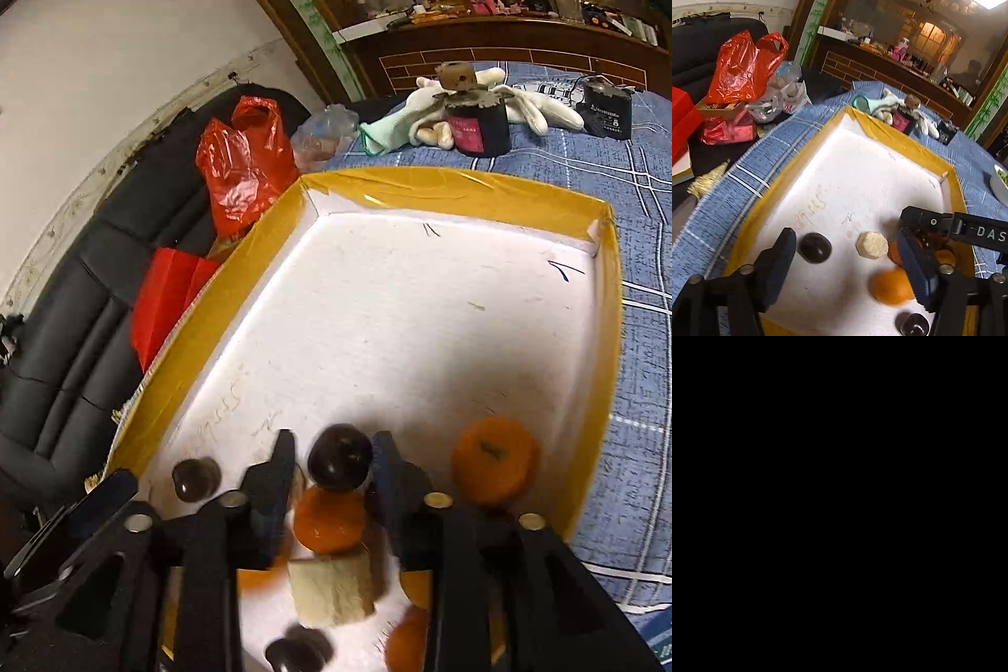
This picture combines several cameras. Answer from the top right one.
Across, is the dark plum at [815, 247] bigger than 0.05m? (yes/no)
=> no
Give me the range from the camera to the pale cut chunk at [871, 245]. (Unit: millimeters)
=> approx. 175mm
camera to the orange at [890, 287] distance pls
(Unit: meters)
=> approx. 0.139m
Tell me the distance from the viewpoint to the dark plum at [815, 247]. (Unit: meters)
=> approx. 0.147m
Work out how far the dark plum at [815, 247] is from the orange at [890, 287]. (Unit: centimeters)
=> approx. 7.1cm
